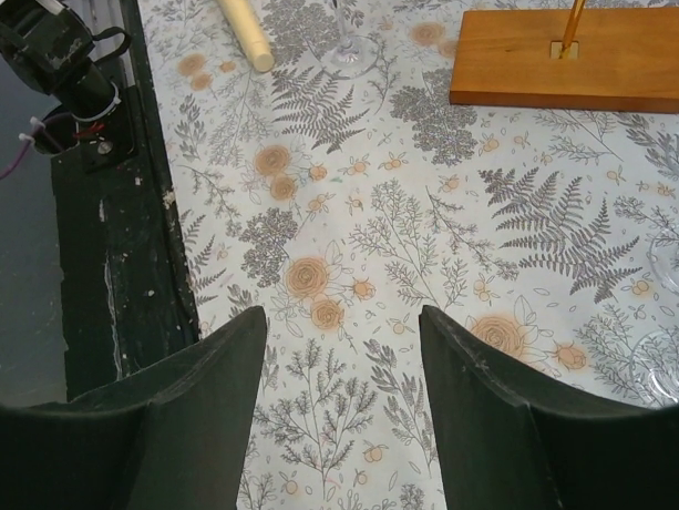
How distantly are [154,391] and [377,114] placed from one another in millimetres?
435

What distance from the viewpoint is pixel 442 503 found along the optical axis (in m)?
0.302

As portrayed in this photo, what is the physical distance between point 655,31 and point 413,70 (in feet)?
0.767

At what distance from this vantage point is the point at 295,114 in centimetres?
49.4

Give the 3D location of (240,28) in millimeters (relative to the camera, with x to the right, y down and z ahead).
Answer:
(-121, -279, 538)

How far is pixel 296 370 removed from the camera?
1.200 feet

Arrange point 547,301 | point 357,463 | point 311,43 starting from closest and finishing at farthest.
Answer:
1. point 357,463
2. point 547,301
3. point 311,43

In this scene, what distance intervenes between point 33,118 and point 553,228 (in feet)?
2.130

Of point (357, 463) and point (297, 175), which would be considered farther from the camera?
point (297, 175)

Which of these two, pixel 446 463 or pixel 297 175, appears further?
pixel 297 175

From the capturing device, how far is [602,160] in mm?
392

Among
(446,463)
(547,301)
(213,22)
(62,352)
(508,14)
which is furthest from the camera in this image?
(213,22)

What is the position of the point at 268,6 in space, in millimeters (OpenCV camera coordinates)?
(-96, -338, 592)

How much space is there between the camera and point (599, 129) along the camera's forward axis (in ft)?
1.331

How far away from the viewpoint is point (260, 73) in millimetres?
536

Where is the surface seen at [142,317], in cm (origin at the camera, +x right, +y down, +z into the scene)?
(-19.1, 6.1, 42.1)

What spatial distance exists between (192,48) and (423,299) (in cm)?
46.9

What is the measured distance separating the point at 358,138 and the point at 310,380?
0.252m

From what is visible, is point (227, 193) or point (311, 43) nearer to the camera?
point (227, 193)

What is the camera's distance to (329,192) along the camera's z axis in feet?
1.436

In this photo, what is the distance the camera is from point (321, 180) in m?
0.446

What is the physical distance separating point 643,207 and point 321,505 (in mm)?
356

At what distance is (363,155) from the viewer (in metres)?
0.448
